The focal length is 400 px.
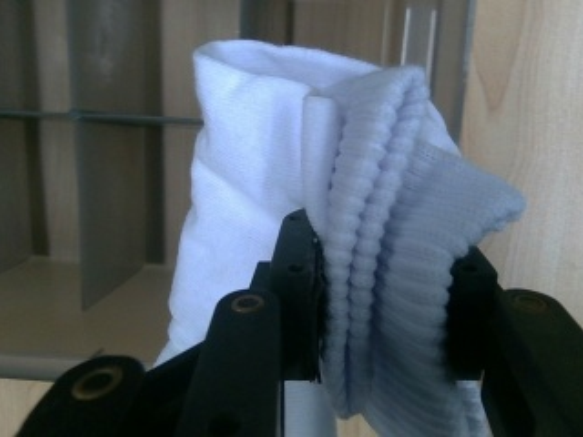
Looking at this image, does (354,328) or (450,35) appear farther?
(450,35)

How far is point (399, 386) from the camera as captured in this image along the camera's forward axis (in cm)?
8.3

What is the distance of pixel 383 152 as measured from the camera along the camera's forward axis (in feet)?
0.280

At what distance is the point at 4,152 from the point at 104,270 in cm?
7.7

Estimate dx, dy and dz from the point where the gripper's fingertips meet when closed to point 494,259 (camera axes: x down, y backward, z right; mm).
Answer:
(14, -74, 80)

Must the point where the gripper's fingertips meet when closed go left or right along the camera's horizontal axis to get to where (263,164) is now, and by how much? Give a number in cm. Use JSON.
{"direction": "left", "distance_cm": 2.7}

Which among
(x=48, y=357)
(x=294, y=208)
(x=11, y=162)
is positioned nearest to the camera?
(x=294, y=208)

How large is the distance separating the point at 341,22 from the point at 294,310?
144 millimetres

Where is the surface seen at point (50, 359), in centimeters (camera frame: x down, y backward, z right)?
(4.4, -12.7, -7.4)

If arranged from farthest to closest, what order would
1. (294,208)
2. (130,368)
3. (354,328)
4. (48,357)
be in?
(48,357), (294,208), (354,328), (130,368)

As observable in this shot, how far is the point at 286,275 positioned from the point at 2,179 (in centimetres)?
17.6

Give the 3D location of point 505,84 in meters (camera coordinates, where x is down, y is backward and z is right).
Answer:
(-0.061, -0.170, 0.097)

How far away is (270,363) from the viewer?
0.058 metres

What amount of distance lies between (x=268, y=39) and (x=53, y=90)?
0.104m

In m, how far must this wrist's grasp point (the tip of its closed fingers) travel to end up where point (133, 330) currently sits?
0.090

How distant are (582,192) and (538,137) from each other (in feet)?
0.113

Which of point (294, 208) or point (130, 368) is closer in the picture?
point (130, 368)

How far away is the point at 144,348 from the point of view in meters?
0.117

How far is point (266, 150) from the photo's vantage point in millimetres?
104

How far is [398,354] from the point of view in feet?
0.269

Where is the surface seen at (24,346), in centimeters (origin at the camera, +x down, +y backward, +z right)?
(4.1, -13.3, -8.5)

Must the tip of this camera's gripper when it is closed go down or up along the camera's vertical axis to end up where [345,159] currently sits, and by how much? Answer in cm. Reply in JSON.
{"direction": "up", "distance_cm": 2.0}

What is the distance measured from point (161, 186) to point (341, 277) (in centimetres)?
13.6

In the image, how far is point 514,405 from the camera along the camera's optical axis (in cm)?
5.8

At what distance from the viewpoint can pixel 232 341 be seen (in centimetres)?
6.3

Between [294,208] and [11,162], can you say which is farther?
[11,162]

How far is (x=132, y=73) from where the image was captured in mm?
179
